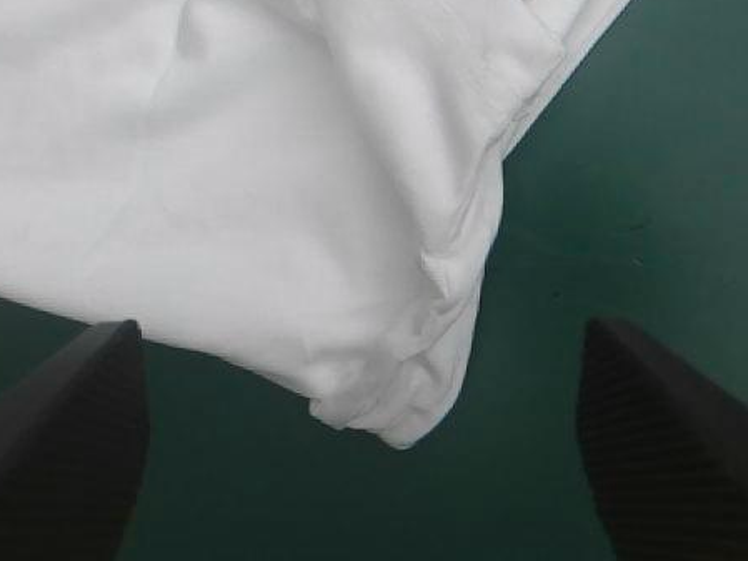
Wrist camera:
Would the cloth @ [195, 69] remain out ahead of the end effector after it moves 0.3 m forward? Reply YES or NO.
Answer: NO
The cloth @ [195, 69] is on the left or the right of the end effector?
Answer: Left
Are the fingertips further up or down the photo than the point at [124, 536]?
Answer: Up
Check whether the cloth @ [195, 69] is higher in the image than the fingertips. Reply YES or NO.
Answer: YES
